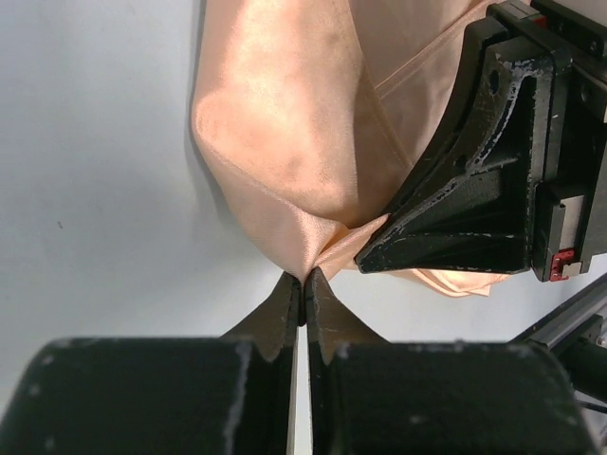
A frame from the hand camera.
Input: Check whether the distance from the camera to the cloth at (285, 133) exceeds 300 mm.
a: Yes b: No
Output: b
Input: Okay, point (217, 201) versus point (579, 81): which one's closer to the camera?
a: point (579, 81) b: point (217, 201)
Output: a
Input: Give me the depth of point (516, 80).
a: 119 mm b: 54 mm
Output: a
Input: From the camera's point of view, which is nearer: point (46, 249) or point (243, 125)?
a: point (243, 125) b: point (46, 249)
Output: b
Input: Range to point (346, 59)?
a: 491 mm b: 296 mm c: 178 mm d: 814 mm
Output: c
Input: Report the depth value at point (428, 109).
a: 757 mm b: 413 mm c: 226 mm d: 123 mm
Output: c
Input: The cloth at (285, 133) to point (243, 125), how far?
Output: 21 mm
